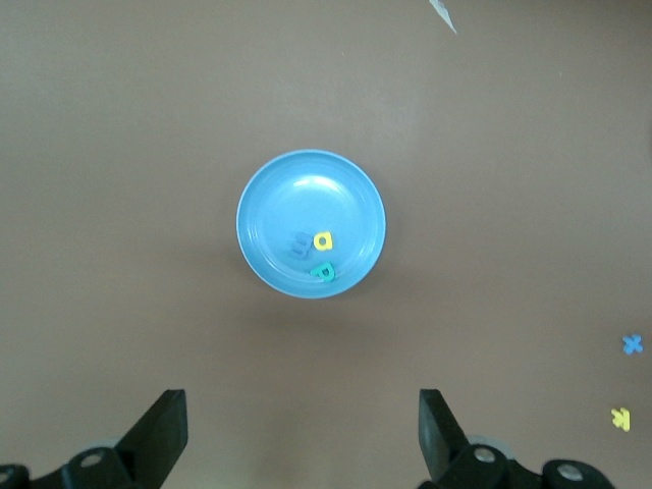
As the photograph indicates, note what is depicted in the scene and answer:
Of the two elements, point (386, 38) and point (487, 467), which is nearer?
point (487, 467)

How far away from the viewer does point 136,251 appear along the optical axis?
0.55 m

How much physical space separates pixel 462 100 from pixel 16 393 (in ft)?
2.54

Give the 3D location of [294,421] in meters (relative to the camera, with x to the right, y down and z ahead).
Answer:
(-0.052, 0.264, 0.602)

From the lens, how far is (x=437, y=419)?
0.12 meters

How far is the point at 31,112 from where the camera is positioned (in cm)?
52.0

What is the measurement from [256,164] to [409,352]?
13.66 inches

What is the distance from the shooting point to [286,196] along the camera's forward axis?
53.6 centimetres

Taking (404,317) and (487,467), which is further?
(404,317)

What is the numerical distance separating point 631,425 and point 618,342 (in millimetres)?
139

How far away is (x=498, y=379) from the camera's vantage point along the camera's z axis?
588mm

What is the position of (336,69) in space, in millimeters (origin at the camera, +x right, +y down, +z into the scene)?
(10, -233, 511)

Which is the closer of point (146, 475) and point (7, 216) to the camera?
point (146, 475)

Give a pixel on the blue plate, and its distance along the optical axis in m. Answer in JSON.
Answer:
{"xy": [286, 199], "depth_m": 0.537}

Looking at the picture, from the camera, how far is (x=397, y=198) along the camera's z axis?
541 mm

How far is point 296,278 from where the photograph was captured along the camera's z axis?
54.8cm

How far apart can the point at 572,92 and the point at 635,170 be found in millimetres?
141

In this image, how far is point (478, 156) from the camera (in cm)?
53.0
